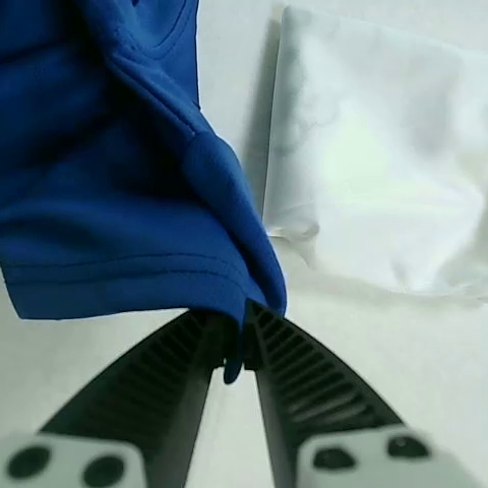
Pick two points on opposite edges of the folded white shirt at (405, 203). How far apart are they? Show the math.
Physical size ≈ 13.2 cm
Opposite edges: (395, 292), (426, 40)
Apparent size = √((426 - 395)² + (292 - 40)²) = 254 px
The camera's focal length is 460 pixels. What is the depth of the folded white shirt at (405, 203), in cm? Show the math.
Depth = focal length × physical size / apparent size = 460 × 13.2 / 254 = 23.9 cm
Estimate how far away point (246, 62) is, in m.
0.233
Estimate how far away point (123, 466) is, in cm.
6.9
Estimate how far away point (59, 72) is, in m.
0.179
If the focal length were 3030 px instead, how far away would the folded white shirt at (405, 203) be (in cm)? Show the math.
Depth = focal length × physical size / apparent size = 3030 × 13.2 / 254 = 157.5 cm
